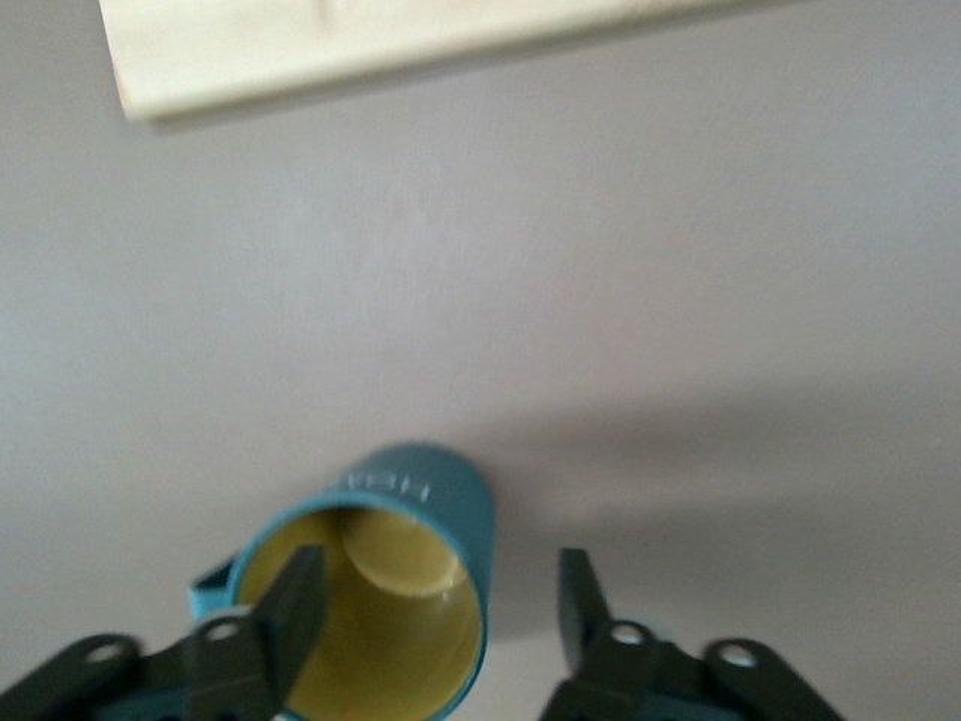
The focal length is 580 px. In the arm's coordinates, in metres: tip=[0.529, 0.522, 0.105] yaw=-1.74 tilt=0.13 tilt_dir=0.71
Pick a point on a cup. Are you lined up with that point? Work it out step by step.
Cup: pixel (388, 619)
Going straight down, the gripper lands at: (460, 537)
Offset right in the image ≈ -0.039 m
Offset up in the image ≈ -0.053 m
Image right, in the arm's axes = (cos(yaw), sin(yaw)) = (cos(-1.74), sin(-1.74)) = (-0.168, -0.986)
Image up, in the arm's axes = (-sin(yaw), cos(yaw)) = (0.986, -0.168)
Move = offset right × image right + offset up × image up = -0.039 × (-0.168, -0.986) + (-0.053) × (0.986, -0.168) = (-0.046, 0.047) m
Target = tip + move = (0.529, 0.522) + (-0.046, 0.047) = (0.483, 0.569) m
Length of the move = √((-0.046)² + 0.047²) = 0.066 m
Lined up (within 0.02 m)? 0.066 ≥ 0.02, so no
